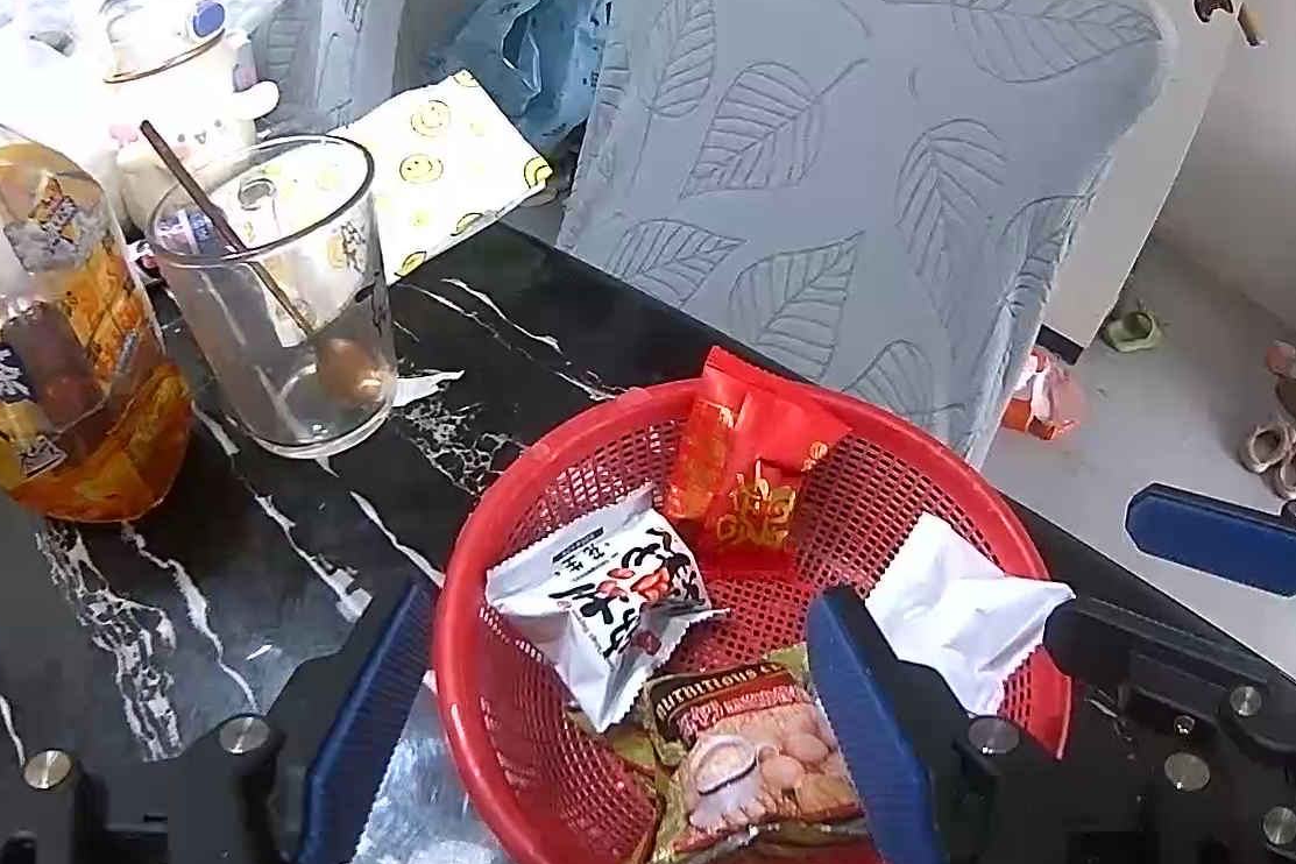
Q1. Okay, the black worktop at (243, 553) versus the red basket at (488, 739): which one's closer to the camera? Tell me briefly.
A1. Should be the red basket.

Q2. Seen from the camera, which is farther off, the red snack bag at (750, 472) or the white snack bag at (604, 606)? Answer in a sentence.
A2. The red snack bag is further.

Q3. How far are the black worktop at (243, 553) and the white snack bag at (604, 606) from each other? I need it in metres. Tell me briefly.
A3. Somewhere around 0.149 meters.

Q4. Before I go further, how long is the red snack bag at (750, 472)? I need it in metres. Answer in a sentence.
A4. I'd say 0.061 meters.

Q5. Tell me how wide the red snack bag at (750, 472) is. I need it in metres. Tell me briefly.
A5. Something like 0.043 meters.

